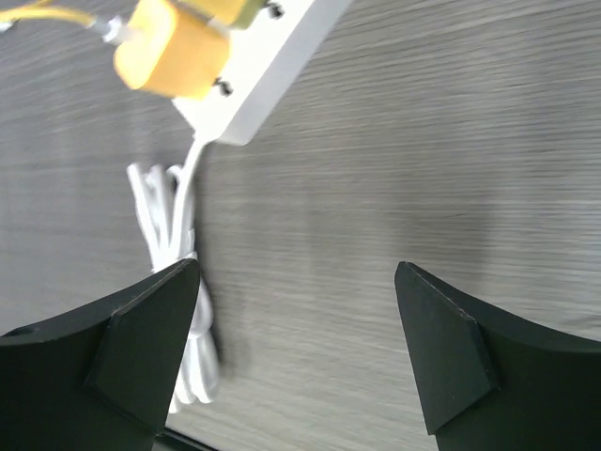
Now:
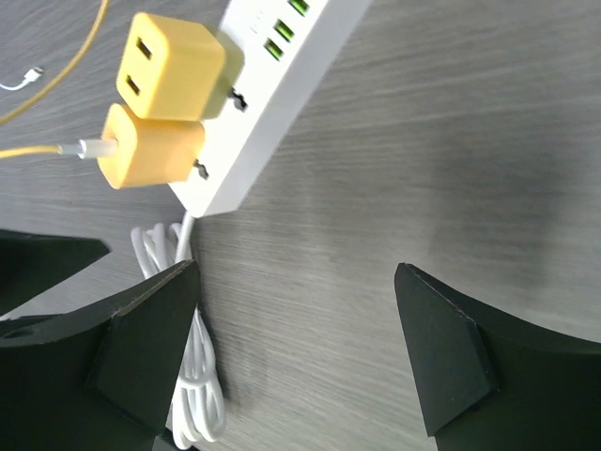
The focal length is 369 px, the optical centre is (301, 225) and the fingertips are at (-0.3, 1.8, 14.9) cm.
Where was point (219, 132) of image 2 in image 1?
[247, 44]
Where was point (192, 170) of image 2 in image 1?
[211, 90]
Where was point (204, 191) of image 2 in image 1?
[222, 110]
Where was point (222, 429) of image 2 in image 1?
[215, 392]
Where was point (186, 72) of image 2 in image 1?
out of view
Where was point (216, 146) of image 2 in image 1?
[242, 61]
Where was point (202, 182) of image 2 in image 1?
[221, 100]
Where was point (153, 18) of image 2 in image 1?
out of view
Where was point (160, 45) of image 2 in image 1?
out of view
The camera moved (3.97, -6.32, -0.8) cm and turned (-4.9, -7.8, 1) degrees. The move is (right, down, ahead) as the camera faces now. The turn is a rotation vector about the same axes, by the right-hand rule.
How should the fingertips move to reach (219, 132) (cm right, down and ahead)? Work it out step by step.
Same point in image 1: (247, 44)
Lens distortion: small
Corrected for the turn = (247, 44) rotated by (4.9, 7.8, -1) degrees = (293, 6)
Disparity in y = 6 − 132 = -126 px
Pixels from centre = 6 − 225 = -219 px
Depth = (focal length × move down − pixels from centre × move ahead) ÷ disparity = (369 × (-6.32) − (-219) × (-0.8)) ÷ (-126) = (-2332.08 − 175.2) ÷ (-126) = -2507.28 ÷ (-126) = 19.9 cm
Right of the camera = (x − centre x) × depth ÷ focal length = (219 − 301) × 19.9 ÷ 369 = -4.4 cm
Down from the camera = (y − centre y) × depth ÷ focal length = (132 − 225) × 19.9 ÷ 369 = -5.0 cm
From the fingertips = (right, down, depth) − fingertips = (-4.4, -5.0, 19.9) − (-0.3, 1.8, 14.9) = (-4.1, -6.8, 5.0) cm
Between the fingers? no
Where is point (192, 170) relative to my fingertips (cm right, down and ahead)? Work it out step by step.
Same point in image 1: (211, 90)
Lens distortion: small
Corrected for the turn = (211, 90) rotated by (4.9, 7.8, -1) degrees = (258, 58)
Disparity in y = 58 − 170 = -112 px
Pixels from centre = 58 − 225 = -167 px
Depth = (focal length × move down − pixels from centre × move ahead) ÷ disparity = (369 × (-6.32) − (-167) × (-0.8)) ÷ (-112) = (-2332.08 − 133.6) ÷ (-112) = -2465.68 ÷ (-112) = 22.0 cm
Right of the camera = (x − centre x) × depth ÷ focal length = (192 − 301) × 22.0 ÷ 369 = -6.5 cm
Down from the camera = (y − centre y) × depth ÷ focal length = (170 − 225) × 22.0 ÷ 369 = -3.3 cm
From the fingertips = (right, down, depth) − fingertips = (-6.5, -3.3, 22.0) − (-0.3, 1.8, 14.9) = (-6.2, -5.1, 7.1) cm
Between the fingers? no
